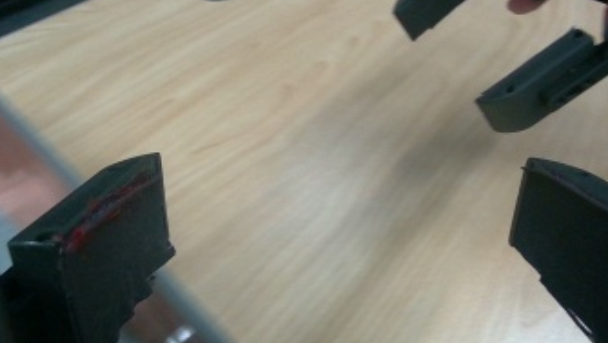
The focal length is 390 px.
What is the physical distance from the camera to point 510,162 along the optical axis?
0.27 metres

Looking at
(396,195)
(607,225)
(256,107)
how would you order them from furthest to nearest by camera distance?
(256,107) → (396,195) → (607,225)

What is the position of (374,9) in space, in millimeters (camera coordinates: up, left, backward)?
(163, -71, -392)

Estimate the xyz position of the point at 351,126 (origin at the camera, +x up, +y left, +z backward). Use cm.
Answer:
(3.4, -3.5, -29.4)

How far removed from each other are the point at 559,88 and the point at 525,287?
132 mm

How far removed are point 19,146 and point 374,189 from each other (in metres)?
0.22

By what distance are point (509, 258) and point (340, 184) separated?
11.0cm

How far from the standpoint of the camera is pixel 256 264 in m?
0.23

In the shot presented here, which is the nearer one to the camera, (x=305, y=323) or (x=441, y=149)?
(x=305, y=323)

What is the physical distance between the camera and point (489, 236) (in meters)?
0.24

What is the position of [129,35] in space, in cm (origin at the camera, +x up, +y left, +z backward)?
(12.9, 16.4, -36.4)

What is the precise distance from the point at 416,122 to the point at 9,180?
287mm

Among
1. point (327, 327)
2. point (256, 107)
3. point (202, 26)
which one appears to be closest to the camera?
point (327, 327)

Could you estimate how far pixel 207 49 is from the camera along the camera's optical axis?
1.154 ft

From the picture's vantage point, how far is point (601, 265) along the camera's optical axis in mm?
70

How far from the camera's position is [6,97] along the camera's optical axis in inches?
12.28

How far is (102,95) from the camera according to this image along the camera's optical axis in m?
0.31

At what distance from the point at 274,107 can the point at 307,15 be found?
13.4 cm

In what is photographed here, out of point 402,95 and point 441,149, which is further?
point 402,95

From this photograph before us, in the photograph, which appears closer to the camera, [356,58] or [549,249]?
[549,249]

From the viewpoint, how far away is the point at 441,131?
29.2 cm

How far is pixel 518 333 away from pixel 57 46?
1.378 feet

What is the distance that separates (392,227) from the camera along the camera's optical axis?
24.3 centimetres
